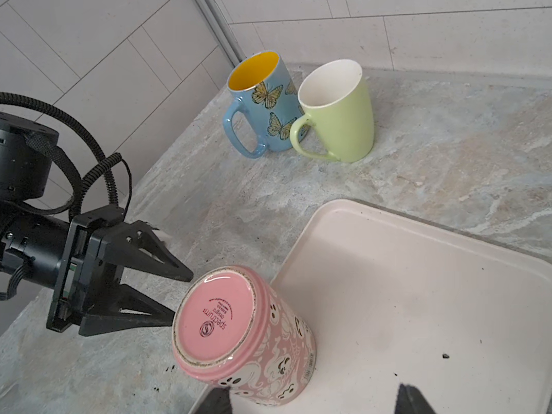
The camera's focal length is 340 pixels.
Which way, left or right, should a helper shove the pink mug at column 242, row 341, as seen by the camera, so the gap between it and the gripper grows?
Left
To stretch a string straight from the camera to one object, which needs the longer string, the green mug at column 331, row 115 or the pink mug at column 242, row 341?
The green mug
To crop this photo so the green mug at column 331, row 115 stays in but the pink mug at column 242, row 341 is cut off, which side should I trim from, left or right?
Left
